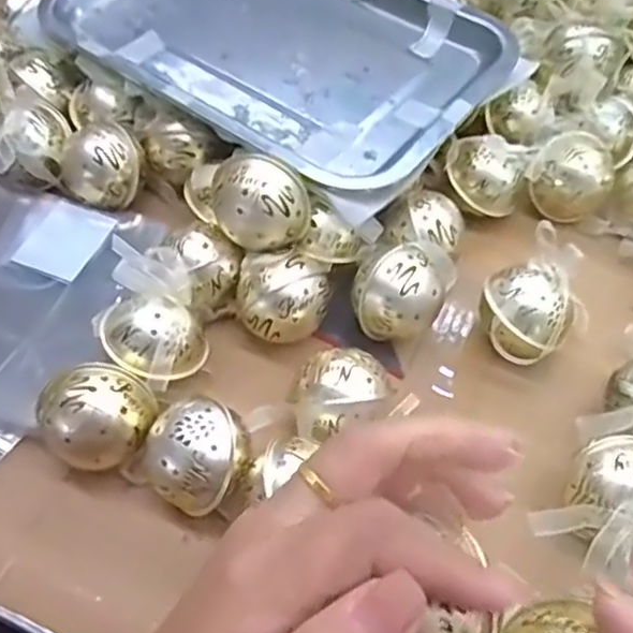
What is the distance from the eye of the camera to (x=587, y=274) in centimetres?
48.3

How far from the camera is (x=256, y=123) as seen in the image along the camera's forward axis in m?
0.461

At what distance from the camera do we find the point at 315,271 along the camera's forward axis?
40.5 cm

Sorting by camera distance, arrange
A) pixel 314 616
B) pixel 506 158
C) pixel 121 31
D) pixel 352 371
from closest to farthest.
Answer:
pixel 314 616 < pixel 352 371 < pixel 506 158 < pixel 121 31

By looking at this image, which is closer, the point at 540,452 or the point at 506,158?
the point at 540,452

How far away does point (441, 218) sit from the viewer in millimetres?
427

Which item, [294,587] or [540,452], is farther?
[540,452]

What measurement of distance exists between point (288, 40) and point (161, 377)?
0.283 metres

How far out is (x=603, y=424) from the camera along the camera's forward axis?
0.376 meters

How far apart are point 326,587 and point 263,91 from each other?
0.383 metres

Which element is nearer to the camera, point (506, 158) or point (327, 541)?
point (327, 541)

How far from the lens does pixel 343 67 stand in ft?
1.633

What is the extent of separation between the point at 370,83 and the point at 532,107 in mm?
122

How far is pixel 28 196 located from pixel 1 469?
214 mm

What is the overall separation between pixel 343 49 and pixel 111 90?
16.8 centimetres

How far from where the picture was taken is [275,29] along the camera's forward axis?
0.523 metres

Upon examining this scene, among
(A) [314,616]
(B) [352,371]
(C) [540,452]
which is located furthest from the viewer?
(C) [540,452]

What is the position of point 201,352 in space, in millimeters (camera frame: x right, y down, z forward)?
(-66, 21, 396)

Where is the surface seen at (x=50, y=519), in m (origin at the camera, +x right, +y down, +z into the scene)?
(-0.138, 0.106, 0.361)

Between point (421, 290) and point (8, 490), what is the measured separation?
0.818 feet

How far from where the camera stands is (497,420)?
41.2 centimetres

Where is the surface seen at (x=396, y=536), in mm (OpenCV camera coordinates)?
(21, 57, 179)

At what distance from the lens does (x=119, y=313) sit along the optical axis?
1.238 feet
